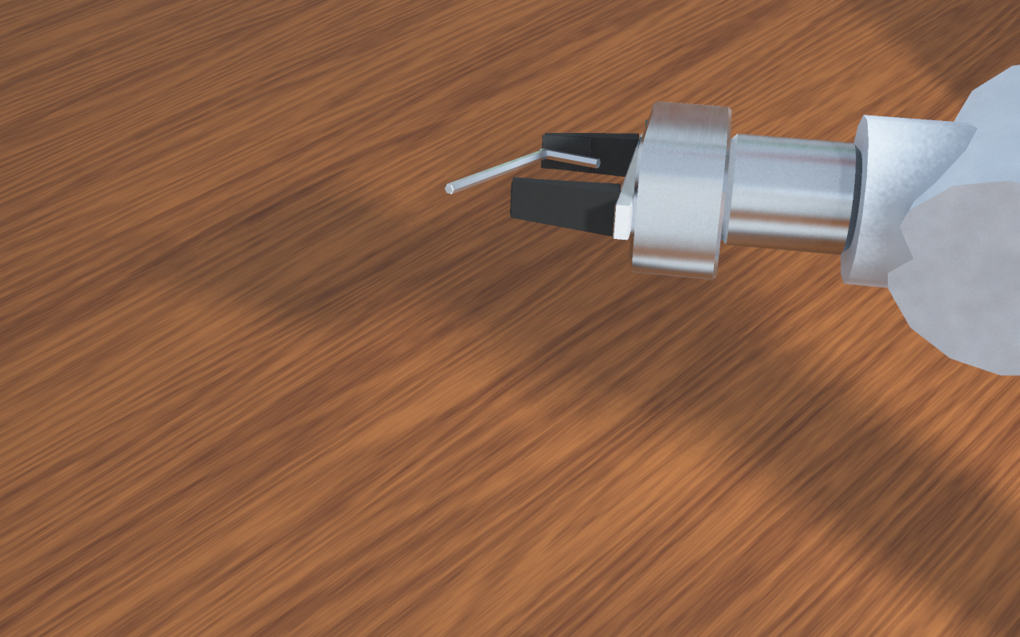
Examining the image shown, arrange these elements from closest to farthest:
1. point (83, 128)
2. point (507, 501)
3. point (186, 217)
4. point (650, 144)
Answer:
point (650, 144), point (507, 501), point (186, 217), point (83, 128)

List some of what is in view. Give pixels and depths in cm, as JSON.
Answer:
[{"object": "hex key", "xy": [519, 164], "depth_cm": 52.4}]

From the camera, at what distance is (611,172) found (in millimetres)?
548

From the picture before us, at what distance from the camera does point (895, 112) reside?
3.119ft

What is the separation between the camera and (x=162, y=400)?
0.723 meters

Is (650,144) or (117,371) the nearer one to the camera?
(650,144)

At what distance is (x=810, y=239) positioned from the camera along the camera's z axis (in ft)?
1.586

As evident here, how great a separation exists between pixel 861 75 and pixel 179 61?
0.571 metres

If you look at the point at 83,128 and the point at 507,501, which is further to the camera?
the point at 83,128

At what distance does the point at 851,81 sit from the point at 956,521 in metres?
0.456

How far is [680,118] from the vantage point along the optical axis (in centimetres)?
49.9

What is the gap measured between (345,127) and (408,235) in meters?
0.149

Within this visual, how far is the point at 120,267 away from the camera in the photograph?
817 mm

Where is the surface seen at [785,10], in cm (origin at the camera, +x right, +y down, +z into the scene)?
(24.6, -27.6, 107.7)

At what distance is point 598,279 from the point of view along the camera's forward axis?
2.632 feet

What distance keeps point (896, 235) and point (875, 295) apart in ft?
1.107

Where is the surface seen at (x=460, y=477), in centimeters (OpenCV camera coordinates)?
(-2.8, 8.9, 67.6)

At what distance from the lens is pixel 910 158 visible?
1.513ft
